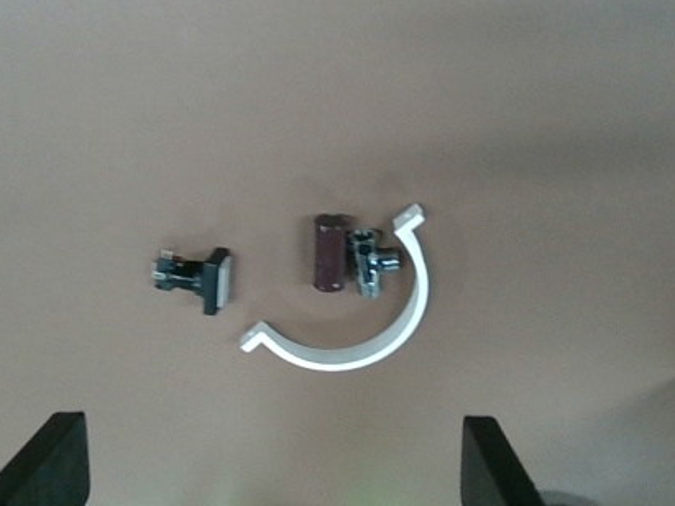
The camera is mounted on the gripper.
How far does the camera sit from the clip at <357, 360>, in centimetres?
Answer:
58.3 cm
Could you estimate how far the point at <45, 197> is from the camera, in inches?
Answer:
20.7 in
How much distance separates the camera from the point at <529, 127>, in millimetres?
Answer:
516 mm
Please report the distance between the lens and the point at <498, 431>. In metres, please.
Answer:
0.147 m
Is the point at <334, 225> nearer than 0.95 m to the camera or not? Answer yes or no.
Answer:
yes
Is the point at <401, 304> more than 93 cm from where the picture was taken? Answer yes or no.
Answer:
no
